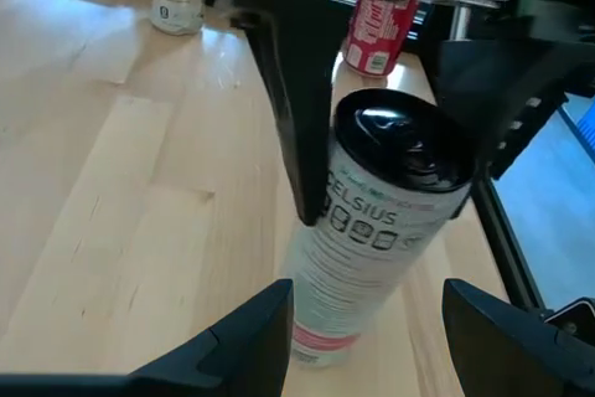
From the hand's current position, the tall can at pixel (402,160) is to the right.
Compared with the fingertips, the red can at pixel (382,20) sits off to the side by 43 mm to the right.
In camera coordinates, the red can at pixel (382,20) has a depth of 415 mm.
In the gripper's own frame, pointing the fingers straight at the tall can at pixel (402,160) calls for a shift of 13 mm to the right and 30 mm up.
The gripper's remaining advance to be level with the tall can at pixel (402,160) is 34 mm.
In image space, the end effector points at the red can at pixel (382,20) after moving up.
